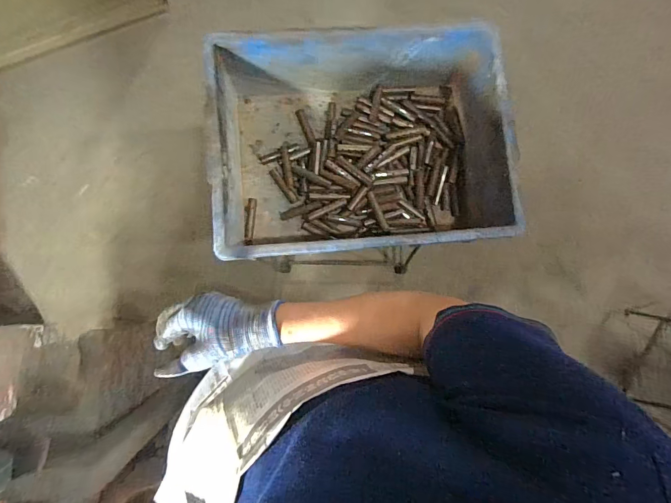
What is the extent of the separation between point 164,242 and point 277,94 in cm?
106.0

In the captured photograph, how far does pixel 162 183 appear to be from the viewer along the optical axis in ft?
5.105

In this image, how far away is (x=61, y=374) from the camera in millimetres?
748

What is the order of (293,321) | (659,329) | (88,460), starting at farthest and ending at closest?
(659,329), (88,460), (293,321)

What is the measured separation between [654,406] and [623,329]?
0.327 metres

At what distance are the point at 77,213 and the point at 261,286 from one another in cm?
77.1

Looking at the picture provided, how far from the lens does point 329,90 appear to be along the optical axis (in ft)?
2.539

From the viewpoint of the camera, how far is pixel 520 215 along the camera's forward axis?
1.948 feet

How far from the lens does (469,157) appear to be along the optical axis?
731 millimetres

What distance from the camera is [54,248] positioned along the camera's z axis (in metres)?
1.432

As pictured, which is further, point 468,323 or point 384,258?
point 384,258

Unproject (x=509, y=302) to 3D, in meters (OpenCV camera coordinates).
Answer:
(0.653, 0.191, 1.425)

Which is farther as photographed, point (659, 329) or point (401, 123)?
point (659, 329)

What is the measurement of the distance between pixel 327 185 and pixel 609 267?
4.620ft

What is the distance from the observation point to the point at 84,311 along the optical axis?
147.0cm

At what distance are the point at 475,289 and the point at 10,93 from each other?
6.678 feet

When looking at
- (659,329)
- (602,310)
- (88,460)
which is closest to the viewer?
(88,460)

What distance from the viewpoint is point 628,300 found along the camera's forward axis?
1578 millimetres

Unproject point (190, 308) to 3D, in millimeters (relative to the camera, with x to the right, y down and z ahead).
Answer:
(-156, 62, 408)

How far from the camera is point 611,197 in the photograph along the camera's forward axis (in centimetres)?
151.4

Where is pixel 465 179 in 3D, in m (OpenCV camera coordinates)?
(0.254, -0.141, 0.741)

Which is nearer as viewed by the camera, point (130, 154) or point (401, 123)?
point (401, 123)

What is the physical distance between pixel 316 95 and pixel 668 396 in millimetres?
1614
